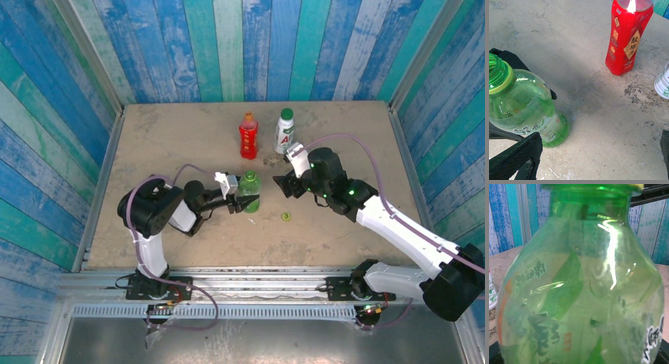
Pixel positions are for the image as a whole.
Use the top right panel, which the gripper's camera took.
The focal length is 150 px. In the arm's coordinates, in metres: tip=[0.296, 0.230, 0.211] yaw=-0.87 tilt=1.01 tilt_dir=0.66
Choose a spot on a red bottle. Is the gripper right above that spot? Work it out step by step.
Red bottle: at (629, 38)
Where the gripper would land: (596, 162)
Error right in the picture ≈ 0.057 m
Error up in the picture ≈ 0.194 m
Picture right, in the arm's axes = (cos(yaw), sin(yaw)) = (cos(-0.87), sin(-0.87)) = (0.645, -0.764)
Picture up, in the arm's axes = (-sin(yaw), cos(yaw)) = (0.764, 0.645)
Move = error right × picture right + error up × picture up = 0.057 × (0.645, -0.764) + 0.194 × (0.764, 0.645) = (0.185, 0.082) m
Goal = tip + move = (0.296, 0.230) + (0.185, 0.082) = (0.481, 0.312) m
Length of the move = √(0.185² + 0.082²) = 0.202 m
Lined up (within 0.02 m)? 0.202 ≥ 0.02, so no
